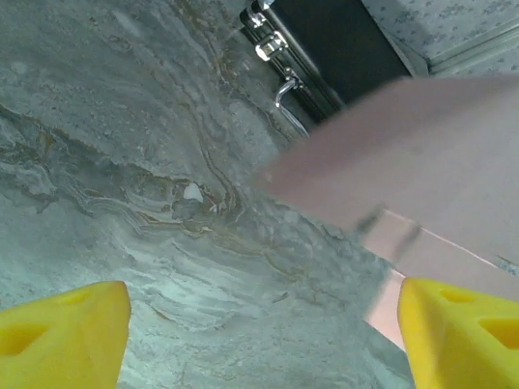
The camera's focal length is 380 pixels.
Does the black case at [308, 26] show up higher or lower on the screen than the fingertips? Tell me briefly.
In the image, the black case at [308, 26] appears higher than the fingertips.
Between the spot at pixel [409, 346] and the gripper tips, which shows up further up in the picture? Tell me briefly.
In the picture, the gripper tips appear further up.
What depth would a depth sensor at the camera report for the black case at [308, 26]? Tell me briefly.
46.4 cm or so.
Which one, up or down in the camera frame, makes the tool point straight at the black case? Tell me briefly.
Up, in the image.
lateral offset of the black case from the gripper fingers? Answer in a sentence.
That's 5.7 cm right.
